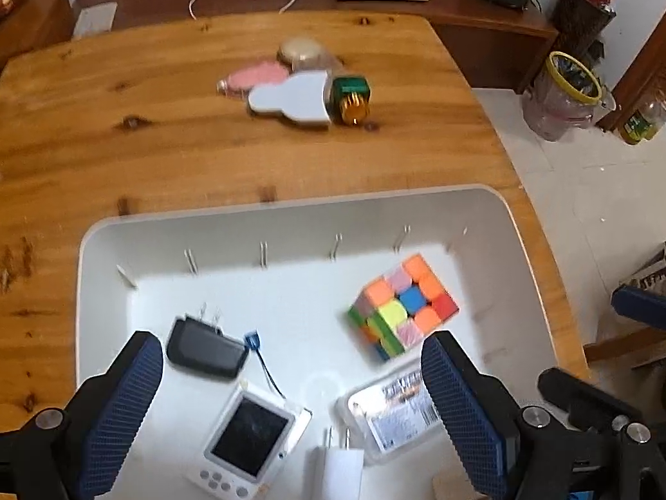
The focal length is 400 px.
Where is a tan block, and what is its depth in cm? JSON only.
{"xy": [452, 491], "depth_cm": 21.6}
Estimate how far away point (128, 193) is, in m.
0.348
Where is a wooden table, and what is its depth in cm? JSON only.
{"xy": [159, 136], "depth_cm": 37.9}
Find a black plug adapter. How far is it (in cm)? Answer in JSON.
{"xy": [204, 349], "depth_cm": 26.6}
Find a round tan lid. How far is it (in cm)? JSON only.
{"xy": [304, 49], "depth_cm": 43.0}
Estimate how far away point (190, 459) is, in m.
0.248
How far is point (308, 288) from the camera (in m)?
0.313
